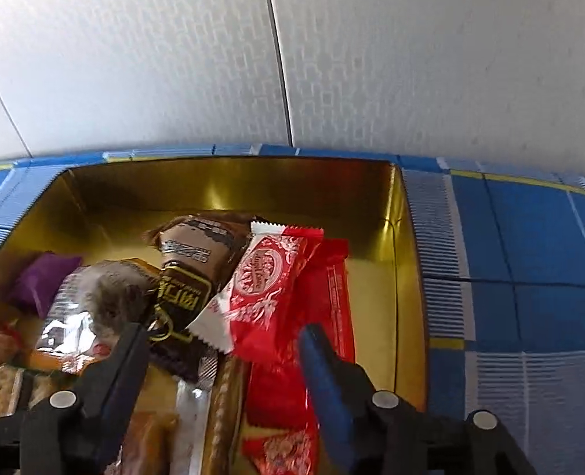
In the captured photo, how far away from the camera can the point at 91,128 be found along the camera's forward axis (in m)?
0.382

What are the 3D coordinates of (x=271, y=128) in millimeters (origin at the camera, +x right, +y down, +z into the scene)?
(-19, -113, 358)

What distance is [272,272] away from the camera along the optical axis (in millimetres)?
194

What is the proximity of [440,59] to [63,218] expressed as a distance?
0.367 meters

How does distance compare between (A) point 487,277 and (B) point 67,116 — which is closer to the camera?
(A) point 487,277

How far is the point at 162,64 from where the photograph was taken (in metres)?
0.312

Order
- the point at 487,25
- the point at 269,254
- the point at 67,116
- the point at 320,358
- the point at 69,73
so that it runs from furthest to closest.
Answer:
the point at 67,116, the point at 69,73, the point at 487,25, the point at 269,254, the point at 320,358

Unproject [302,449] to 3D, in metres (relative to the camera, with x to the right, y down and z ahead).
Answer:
(0.009, 0.099, 0.147)

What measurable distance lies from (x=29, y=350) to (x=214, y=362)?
0.447ft

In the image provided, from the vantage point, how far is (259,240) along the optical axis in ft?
0.701

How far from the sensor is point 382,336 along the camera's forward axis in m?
0.195

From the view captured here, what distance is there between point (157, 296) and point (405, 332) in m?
0.136

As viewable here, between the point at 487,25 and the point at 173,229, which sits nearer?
the point at 173,229

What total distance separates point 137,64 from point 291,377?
13.00 inches

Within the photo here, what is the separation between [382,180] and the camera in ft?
0.748

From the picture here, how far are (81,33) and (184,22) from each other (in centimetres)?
12.4

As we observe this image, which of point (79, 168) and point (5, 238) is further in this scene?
point (79, 168)

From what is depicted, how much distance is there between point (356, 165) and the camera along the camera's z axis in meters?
0.226

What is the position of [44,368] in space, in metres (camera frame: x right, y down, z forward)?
(-0.146, 0.082, 0.166)

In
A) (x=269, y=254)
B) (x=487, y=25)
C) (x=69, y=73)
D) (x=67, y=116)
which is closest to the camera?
(x=269, y=254)

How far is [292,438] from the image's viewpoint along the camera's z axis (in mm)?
153

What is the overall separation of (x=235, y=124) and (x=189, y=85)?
64 millimetres

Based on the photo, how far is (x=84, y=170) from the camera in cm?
26.1
